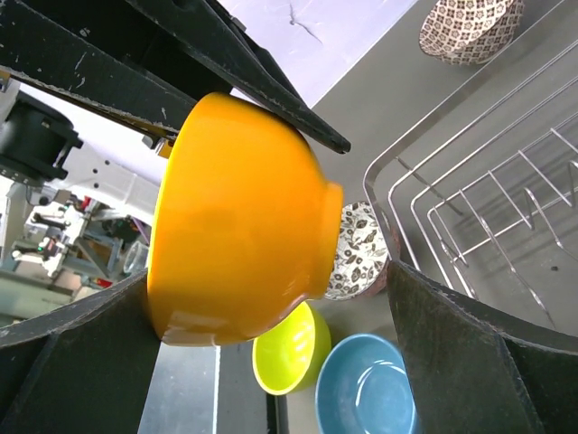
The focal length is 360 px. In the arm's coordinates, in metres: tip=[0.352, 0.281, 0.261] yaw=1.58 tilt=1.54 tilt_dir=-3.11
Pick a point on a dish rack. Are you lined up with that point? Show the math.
Dish rack: pixel (480, 201)
Going straight down, the gripper lands at: (502, 371)
Error right in the image ≈ 0.036 m (as if seen from straight overhead; perspective puts the point's pixel left of the landing spot)
Error up in the image ≈ 0.157 m
Image right, in the arm's axes = (cos(yaw), sin(yaw)) = (cos(1.58), sin(1.58)) = (-0.009, 1.000)
Image up, in the arm's axes = (-sin(yaw), cos(yaw)) = (-1.000, -0.009)
Move = error right * image right + error up * image up = 0.036 * (-0.009, 1.000) + 0.157 * (-1.000, -0.009) = (-0.157, 0.035) m
Goal = tip + move = (0.352, 0.281) + (-0.157, 0.035) = (0.195, 0.316) m
Distance to move = sqrt((-0.157)^2 + 0.035^2) = 0.161 m
Lined up (within 0.02 m)? 0.161 >= 0.02, so no
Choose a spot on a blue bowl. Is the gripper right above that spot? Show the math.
Blue bowl: pixel (364, 397)
Going straight down, the gripper lands at: (502, 371)
Error right in the image ≈ -0.137 m
Error up in the image ≈ 0.001 m
Image right, in the arm's axes = (cos(yaw), sin(yaw)) = (cos(1.58), sin(1.58)) = (-0.009, 1.000)
Image up, in the arm's axes = (-sin(yaw), cos(yaw)) = (-1.000, -0.009)
Move = error right * image right + error up * image up = -0.137 * (-0.009, 1.000) + 0.001 * (-1.000, -0.009) = (0.000, -0.137) m
Goal = tip + move = (0.352, 0.281) + (0.000, -0.137) = (0.352, 0.144) m
Distance to move = sqrt(0.000^2 + (-0.137)^2) = 0.137 m
Lined up (within 0.02 m)? 0.137 >= 0.02, so no
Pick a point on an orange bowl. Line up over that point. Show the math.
Orange bowl: pixel (247, 214)
Going straight down, the gripper lands at: (502, 371)
Error right in the image ≈ 0.024 m (as if seen from straight overhead; perspective puts the point's pixel left of the landing spot)
Error up in the image ≈ -0.005 m (as if seen from straight overhead; perspective puts the point's pixel above the landing spot)
Image right, in the arm's axes = (cos(yaw), sin(yaw)) = (cos(1.58), sin(1.58)) = (-0.009, 1.000)
Image up, in the arm's axes = (-sin(yaw), cos(yaw)) = (-1.000, -0.009)
Move = error right * image right + error up * image up = 0.024 * (-0.009, 1.000) + (-0.005) * (-1.000, -0.009) = (0.005, 0.024) m
Goal = tip + move = (0.352, 0.281) + (0.005, 0.024) = (0.357, 0.305) m
Distance to move = sqrt(0.005^2 + 0.024^2) = 0.025 m
Lined up before moving (within 0.02 m)? 0.025 >= 0.02, so no
